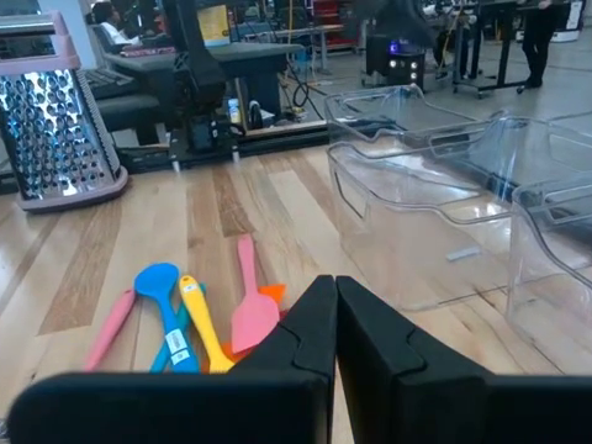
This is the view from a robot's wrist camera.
To bring the pink plastic spatula @ (254,318) toward the handle @ (120,310), should the gripper drag it leftward in the image?
Yes
To line up the gripper with the pink plastic spatula @ (254,318), which way, right or left, should the pink plastic spatula @ (254,318) be moved in the camera's view?
Right
